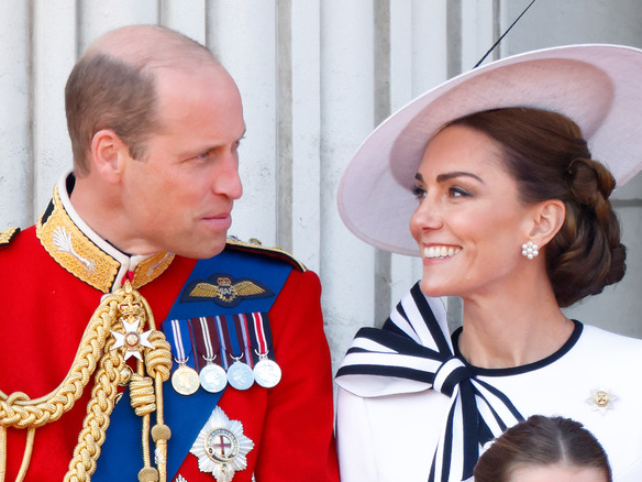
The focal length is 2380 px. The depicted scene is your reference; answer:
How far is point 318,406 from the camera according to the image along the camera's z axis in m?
5.44

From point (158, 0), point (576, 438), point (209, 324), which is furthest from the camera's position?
point (158, 0)

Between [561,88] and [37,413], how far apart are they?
5.12ft

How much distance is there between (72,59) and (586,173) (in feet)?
5.71

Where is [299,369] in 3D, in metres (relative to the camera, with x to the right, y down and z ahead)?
(-0.05, 0.29, 5.45)

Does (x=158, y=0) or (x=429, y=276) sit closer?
(x=429, y=276)

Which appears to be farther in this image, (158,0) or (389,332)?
(158,0)

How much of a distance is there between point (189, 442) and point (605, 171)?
123 cm

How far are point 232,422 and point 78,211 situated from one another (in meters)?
0.58

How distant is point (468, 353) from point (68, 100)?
1174mm

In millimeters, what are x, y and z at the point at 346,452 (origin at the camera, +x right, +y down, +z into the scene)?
(61, 503, 5661)

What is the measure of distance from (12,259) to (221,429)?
596 mm

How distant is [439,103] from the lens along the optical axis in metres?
5.60

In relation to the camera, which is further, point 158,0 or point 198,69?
point 158,0

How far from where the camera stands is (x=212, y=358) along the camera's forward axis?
17.5 ft

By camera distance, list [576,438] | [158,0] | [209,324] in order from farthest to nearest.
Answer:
[158,0]
[209,324]
[576,438]

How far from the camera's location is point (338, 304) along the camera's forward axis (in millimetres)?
7658

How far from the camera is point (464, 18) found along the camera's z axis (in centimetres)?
806

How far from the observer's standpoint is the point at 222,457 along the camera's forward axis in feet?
16.9

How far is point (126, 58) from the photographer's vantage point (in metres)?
5.14

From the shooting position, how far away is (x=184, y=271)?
18.2 ft

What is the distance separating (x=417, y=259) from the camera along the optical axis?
25.9 feet

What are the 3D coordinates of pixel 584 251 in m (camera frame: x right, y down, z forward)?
(0.63, 0.02, 5.70)
